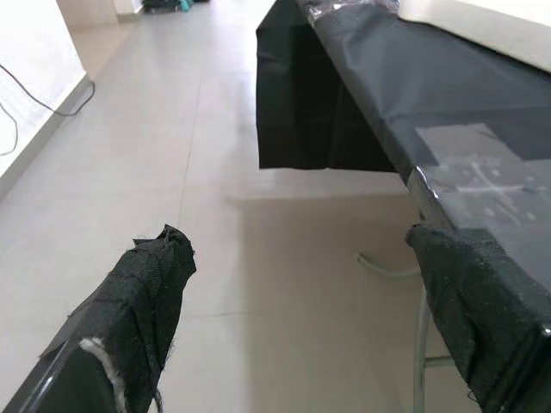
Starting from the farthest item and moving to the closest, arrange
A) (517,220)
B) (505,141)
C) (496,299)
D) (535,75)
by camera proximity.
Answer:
1. (535,75)
2. (505,141)
3. (517,220)
4. (496,299)

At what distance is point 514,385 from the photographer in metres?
0.06

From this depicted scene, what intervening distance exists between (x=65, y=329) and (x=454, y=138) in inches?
10.70

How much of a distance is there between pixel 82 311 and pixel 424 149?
0.25 m

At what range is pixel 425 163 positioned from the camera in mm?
245

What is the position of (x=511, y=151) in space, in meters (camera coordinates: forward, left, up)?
(0.246, -0.163, 0.039)

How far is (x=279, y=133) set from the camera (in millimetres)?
982

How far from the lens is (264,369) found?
2.737 ft

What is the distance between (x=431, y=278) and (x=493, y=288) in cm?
2.3

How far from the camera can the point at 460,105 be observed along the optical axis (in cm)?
30.0

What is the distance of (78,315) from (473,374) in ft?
0.26

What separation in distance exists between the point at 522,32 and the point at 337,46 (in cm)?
18.9

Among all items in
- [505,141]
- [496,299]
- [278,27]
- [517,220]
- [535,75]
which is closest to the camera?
[496,299]

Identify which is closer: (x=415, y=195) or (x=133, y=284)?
(x=133, y=284)

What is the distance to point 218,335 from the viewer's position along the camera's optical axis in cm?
89.5

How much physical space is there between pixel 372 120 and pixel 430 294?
0.830 feet

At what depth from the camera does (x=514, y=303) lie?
0.06 metres

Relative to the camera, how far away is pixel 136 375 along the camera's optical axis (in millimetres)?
69

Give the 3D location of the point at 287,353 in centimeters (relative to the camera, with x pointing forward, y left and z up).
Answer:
(85.9, -2.0, -35.6)

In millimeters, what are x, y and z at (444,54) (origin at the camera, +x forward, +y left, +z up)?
(383, -181, 168)

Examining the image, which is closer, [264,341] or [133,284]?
[133,284]

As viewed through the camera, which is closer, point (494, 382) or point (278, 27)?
point (494, 382)

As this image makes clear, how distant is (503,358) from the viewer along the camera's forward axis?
6.5 cm
